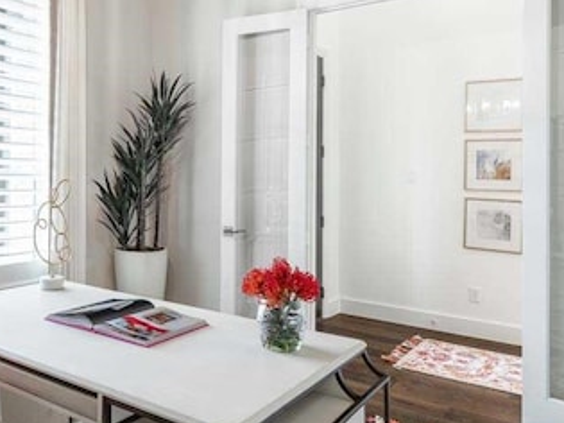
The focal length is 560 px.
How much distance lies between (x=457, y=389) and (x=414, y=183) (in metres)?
1.93

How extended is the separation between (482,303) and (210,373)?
148 inches

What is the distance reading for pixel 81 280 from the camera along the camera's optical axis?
3.68m

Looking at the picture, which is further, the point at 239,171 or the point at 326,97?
the point at 326,97

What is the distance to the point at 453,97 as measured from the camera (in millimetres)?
4897

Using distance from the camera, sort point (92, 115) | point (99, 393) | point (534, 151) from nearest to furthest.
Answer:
1. point (99, 393)
2. point (534, 151)
3. point (92, 115)

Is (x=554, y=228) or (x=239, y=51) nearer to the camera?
(x=554, y=228)

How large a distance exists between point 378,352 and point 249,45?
2403mm

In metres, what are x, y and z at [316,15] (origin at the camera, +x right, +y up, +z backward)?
(0.21, 1.29, -3.70)

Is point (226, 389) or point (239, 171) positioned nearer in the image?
point (226, 389)

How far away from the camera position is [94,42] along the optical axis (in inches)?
149

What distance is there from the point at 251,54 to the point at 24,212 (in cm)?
187

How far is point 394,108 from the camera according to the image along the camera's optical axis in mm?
5165

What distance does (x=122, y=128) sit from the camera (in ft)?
13.2

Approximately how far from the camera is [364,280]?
540 cm

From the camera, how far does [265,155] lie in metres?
3.89

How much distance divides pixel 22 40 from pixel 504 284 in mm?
3963

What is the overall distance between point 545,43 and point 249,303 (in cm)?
230

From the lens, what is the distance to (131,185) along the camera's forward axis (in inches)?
152

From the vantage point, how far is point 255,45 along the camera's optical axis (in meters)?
3.86

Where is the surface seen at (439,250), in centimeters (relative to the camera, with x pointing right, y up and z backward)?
(127, -30, -504)

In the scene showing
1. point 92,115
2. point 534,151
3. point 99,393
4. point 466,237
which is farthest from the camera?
point 466,237

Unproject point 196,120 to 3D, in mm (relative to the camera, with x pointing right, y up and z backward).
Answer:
(-650, 678, -4117)
